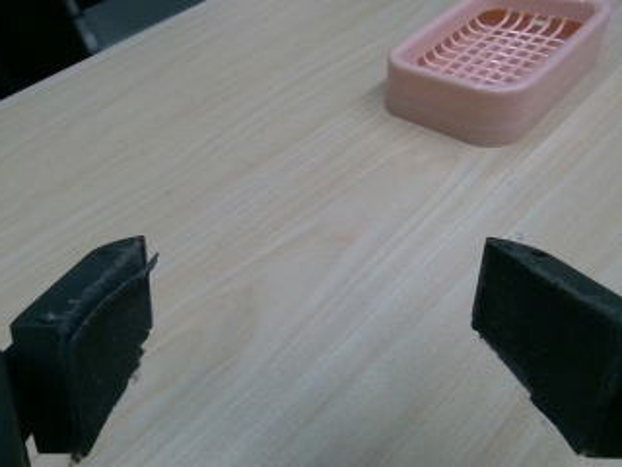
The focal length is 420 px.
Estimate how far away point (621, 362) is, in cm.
6.5
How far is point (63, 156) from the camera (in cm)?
30.7
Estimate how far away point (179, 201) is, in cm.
25.0
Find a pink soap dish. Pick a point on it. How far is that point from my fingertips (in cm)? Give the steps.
Where the fingertips would meet: pixel (312, 261), depth ≈ 11.4 cm
Pink soap dish: pixel (486, 69), depth ≈ 25.9 cm
Ahead = object depth - fingertip depth = 25.9 - 11.4 = 14.5 cm
Right of the fingertips ≈ 12.1 cm
Down from the fingertips ≈ -10.9 cm
Distance = √(ahead² + right² + down²) = √(14.5² + 12.1² + (-10.9)²) = 21.8 cm
